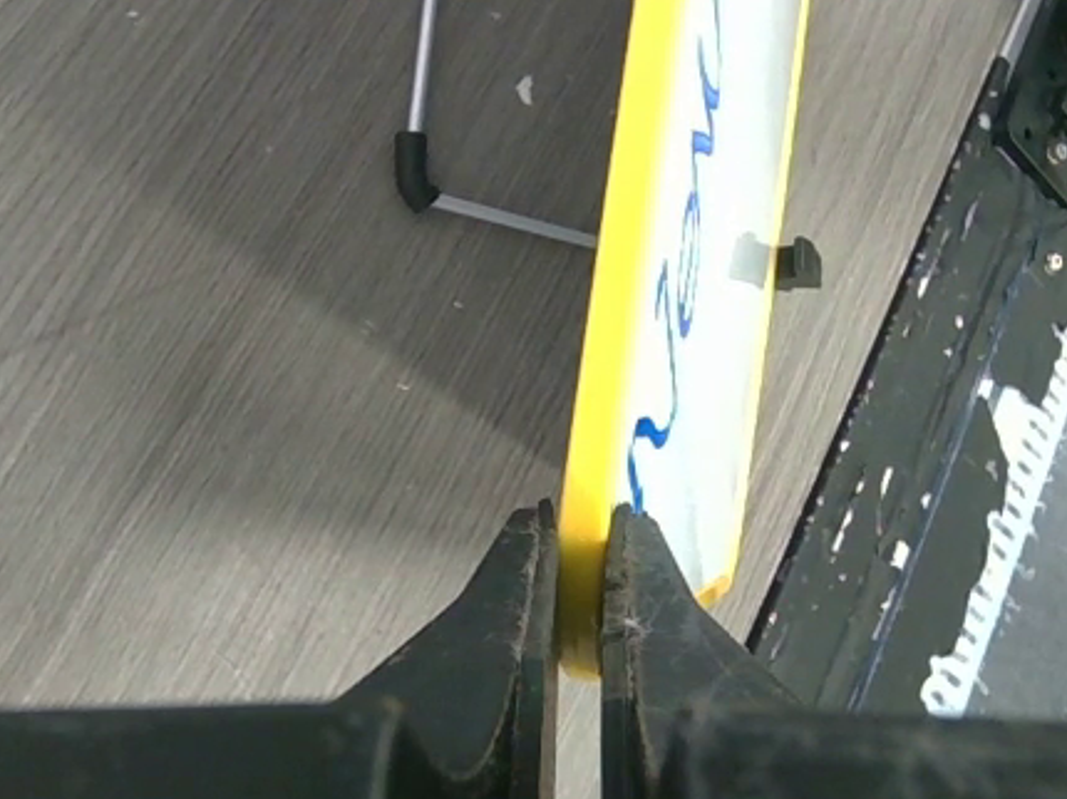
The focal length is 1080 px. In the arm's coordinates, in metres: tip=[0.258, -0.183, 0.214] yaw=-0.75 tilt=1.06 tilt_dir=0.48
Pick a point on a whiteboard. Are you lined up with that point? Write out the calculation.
Whiteboard: pixel (653, 318)
Where the gripper would land, going straight down: (233, 516)
Gap right in the picture ≈ 0.007 m
Gap up in the picture ≈ 0.028 m
Picture right, in the arm's axes = (cos(yaw), sin(yaw)) = (cos(-0.75), sin(-0.75)) = (0.732, -0.682)
Picture up, in the arm's axes = (-sin(yaw), cos(yaw)) = (0.682, 0.732)
Move = gap right × picture right + gap up × picture up = 0.007 × (0.732, -0.682) + 0.028 × (0.682, 0.732) = (0.024, 0.016) m
Target = tip + move = (0.258, -0.183) + (0.024, 0.016) = (0.282, -0.167) m
Distance to move = √(0.024² + 0.016²) = 0.029 m
Lined up (within 0.02 m)? 0.029 ≥ 0.02, so no
